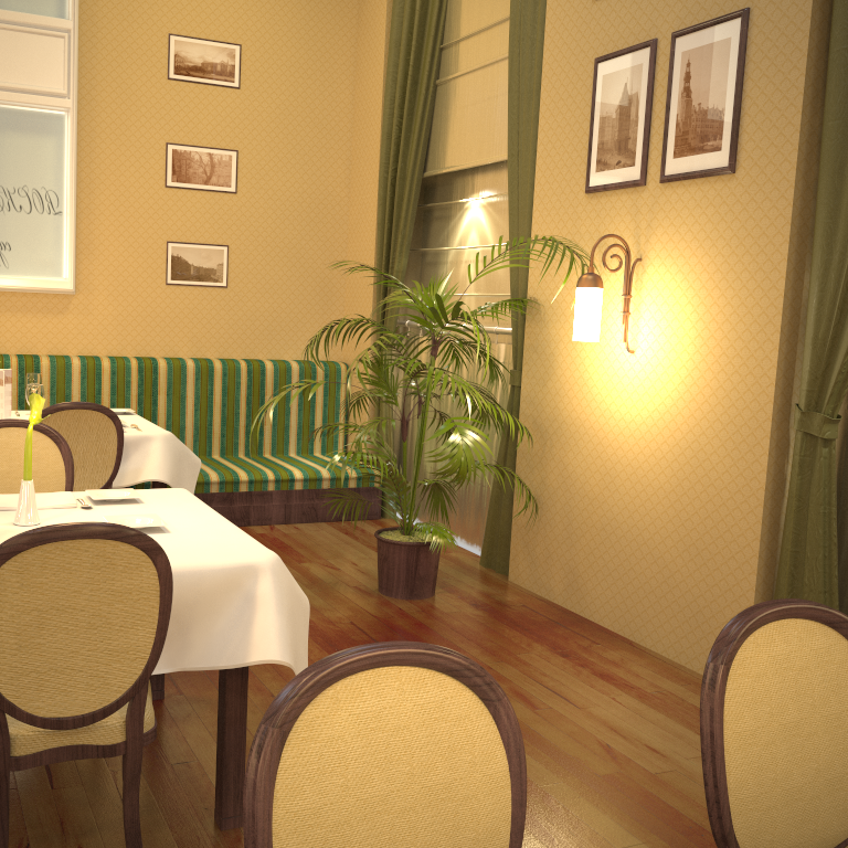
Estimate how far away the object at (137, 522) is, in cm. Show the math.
Endpoints: (105, 521), (162, 521)
True size ≈ 16.9 cm
Apparent size = 162 - 105 = 57 px
Focal length ≈ 980 px
Distance from the camera = focal length × true size / apparent size = 980 × 16.9 / 57 = 290.6 cm
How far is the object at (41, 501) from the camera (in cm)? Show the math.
Endpoints: (0, 503), (76, 500)
True size ≈ 24.5 cm
Apparent size = √((76 - 0)² + (503 - 500)²) = 76 px
Distance from the camera = focal length × true size / apparent size = 980 × 24.5 / 76 = 315.9 cm
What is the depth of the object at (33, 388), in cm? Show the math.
Endpoints: (29, 372), (29, 409)
True size ≈ 20.4 cm
Apparent size = 409 - 372 = 37 px
Distance from the camera = focal length × true size / apparent size = 980 × 20.4 / 37 = 540.3 cm
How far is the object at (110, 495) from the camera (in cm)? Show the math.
Endpoints: (86, 495), (137, 494)
True size ≈ 17.1 cm
Apparent size = √((137 - 86)² + (495 - 494)²) = 51 px
Distance from the camera = focal length × true size / apparent size = 980 × 17.1 / 51 = 328.6 cm
